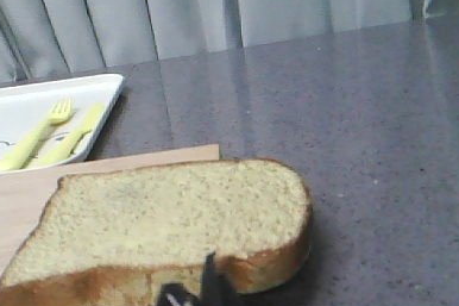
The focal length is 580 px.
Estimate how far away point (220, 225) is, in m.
0.27
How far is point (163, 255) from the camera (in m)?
0.26
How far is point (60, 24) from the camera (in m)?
0.76
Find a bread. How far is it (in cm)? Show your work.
Location: (117, 235)
Edge pixels: (16, 252), (311, 216)
Span in pixels = sqrt((311 - 16)^2 + (252 - 216)^2) = 297 px
True span: about 14.1 cm
Distance = focal length * true span / span in pixels = 580 * 14.1 / 297 = 27.5 cm
